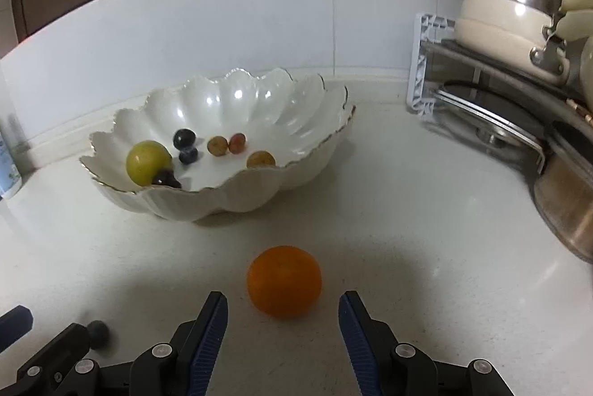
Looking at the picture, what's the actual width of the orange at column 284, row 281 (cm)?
5cm
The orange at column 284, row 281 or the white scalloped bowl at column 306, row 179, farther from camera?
the white scalloped bowl
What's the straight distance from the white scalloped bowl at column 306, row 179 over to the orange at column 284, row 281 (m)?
0.10m
